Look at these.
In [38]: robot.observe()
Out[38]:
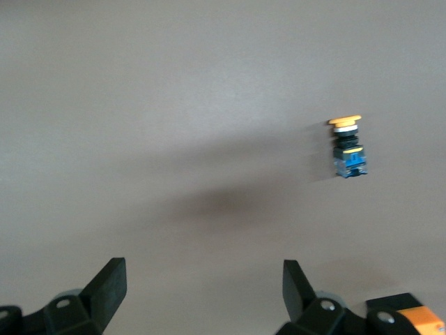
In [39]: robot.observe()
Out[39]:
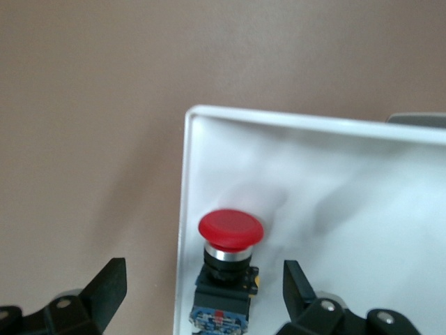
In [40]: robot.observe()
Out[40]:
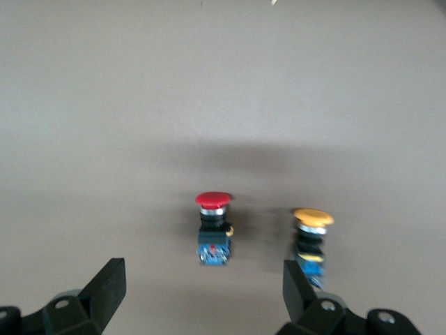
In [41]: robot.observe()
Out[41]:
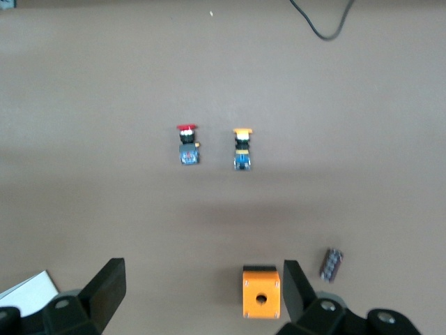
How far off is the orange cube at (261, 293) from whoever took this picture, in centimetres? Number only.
52.6
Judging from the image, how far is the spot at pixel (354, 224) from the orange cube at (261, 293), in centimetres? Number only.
24.0
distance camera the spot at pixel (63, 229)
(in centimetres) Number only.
60.2
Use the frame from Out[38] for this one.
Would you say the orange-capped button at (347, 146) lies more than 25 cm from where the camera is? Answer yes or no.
Yes.
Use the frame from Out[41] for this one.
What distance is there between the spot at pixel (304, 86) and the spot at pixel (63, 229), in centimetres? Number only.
60.6
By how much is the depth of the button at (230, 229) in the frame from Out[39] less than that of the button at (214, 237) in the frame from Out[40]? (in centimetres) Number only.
14.0
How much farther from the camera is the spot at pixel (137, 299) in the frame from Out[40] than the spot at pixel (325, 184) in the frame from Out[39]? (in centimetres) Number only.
18.9
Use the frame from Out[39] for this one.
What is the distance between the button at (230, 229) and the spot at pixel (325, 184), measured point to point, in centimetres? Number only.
6.3
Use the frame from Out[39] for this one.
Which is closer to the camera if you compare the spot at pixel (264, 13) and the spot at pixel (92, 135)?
spot at pixel (264, 13)
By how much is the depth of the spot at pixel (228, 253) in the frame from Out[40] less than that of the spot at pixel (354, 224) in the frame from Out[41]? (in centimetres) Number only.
25.7
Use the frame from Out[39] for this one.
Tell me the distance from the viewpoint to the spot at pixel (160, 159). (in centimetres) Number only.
32.6
